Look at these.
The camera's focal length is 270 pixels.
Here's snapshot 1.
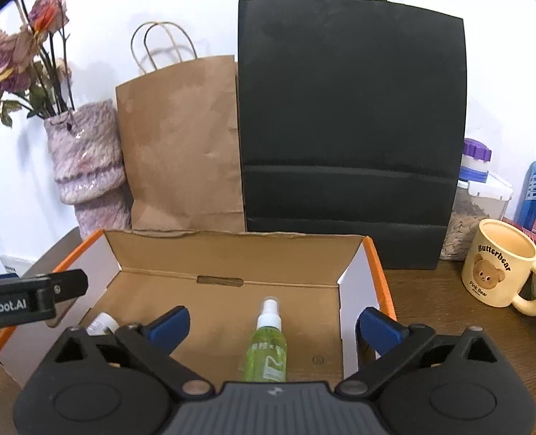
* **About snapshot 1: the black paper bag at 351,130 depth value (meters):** 0.26
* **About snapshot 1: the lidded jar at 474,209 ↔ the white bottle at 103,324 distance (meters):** 0.45
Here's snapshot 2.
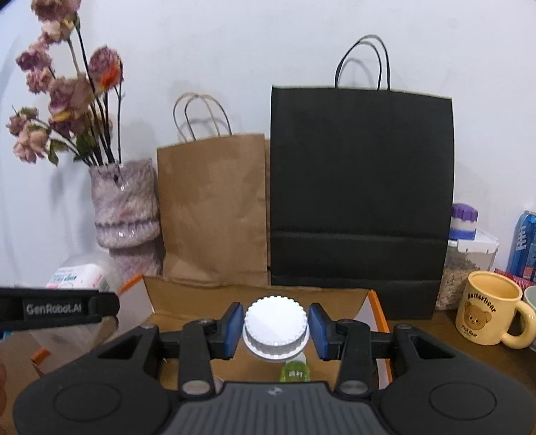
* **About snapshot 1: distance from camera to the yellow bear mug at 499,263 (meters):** 0.21
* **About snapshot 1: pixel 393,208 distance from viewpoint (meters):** 0.29
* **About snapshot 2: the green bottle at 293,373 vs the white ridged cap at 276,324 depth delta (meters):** 0.10
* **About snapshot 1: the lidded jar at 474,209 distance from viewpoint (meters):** 0.27
